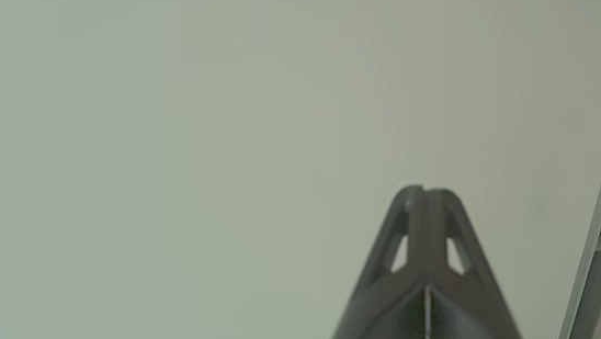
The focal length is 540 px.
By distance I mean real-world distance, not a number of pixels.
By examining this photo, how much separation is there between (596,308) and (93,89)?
35.23 inches

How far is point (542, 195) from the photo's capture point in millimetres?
775

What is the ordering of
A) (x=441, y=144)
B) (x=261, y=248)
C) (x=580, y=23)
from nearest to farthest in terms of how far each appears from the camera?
(x=580, y=23)
(x=441, y=144)
(x=261, y=248)

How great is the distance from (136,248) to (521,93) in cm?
59.8

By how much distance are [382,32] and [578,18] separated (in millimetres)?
255

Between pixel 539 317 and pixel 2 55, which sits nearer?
pixel 2 55

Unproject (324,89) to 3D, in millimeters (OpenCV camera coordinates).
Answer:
(33, -106, 723)

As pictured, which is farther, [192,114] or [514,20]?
[192,114]

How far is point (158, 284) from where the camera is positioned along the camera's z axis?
34.39 inches

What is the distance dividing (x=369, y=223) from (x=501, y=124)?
0.247 meters

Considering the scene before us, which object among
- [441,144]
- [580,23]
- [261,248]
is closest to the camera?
[580,23]

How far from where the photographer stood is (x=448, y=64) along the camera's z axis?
2.274ft

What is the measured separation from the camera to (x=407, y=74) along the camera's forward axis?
0.704 metres

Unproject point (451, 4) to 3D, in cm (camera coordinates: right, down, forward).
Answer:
(18.7, -20.6, 65.8)

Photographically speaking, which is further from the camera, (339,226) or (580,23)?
(339,226)

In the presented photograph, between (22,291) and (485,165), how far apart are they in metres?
0.720

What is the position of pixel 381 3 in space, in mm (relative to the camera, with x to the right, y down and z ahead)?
(100, -204, 666)

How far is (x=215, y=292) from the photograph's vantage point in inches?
34.73

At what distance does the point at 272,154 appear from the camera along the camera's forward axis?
771mm

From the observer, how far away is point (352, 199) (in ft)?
2.617

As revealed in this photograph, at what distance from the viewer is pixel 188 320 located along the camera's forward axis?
908 mm

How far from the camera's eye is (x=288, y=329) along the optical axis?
917 mm

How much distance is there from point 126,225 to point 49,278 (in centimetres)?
15.6
